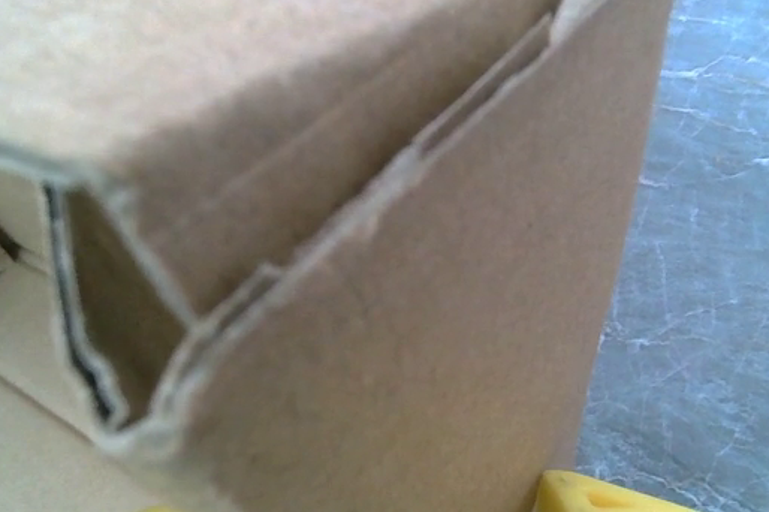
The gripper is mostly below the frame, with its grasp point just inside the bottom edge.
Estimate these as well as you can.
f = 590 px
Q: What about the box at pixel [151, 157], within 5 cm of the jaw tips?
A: no
